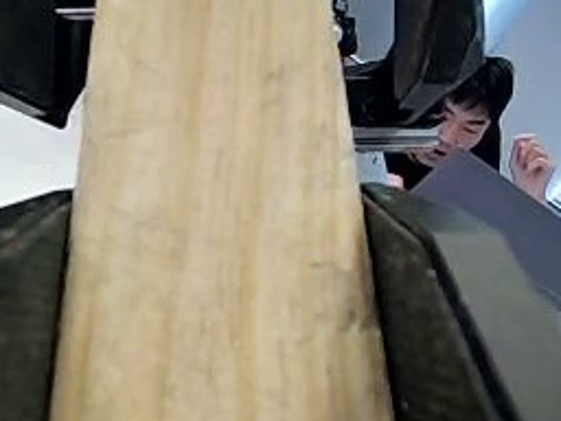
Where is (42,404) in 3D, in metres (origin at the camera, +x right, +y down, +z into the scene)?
(-0.027, 0.022, 0.076)

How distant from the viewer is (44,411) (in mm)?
77

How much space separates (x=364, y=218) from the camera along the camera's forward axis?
0.287 ft

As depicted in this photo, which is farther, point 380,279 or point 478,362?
point 380,279

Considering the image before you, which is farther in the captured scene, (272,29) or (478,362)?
(272,29)

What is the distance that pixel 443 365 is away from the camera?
0.063m

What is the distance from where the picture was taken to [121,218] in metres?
0.088

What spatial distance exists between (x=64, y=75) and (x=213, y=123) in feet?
0.252

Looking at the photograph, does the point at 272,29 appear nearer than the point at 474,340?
No

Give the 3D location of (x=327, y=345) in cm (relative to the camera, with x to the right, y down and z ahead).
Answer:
(0.6, 1.6, 7.9)

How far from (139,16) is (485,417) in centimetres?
7.9

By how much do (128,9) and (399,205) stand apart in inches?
2.22

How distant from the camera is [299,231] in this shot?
86mm

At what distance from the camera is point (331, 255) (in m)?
0.084

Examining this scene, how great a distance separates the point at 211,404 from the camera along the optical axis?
0.076 metres

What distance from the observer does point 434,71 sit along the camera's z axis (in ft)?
0.436

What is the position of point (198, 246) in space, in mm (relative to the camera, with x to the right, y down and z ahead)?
(-11, 5, 86)

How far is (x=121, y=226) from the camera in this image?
0.285 ft

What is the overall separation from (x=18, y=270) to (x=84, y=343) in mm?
14

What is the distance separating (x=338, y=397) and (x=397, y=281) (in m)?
0.015

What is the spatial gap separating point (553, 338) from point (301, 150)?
4.4 centimetres
